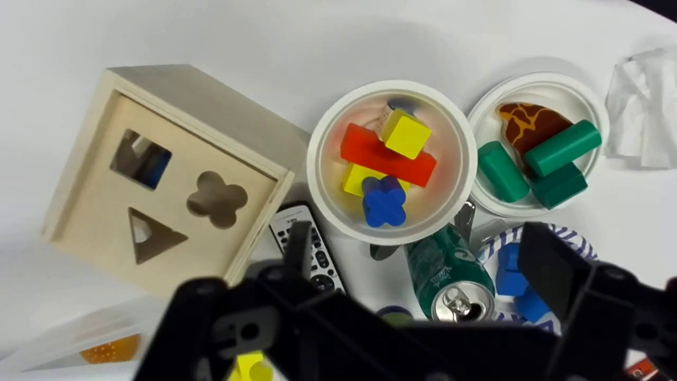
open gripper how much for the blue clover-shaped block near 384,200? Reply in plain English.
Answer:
About 3.7 cm across.
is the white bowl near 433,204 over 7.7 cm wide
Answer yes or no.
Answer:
Yes.
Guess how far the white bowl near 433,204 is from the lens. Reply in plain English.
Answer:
Depth: 37.9 cm.
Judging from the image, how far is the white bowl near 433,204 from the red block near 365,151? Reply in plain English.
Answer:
roughly 8.5 cm
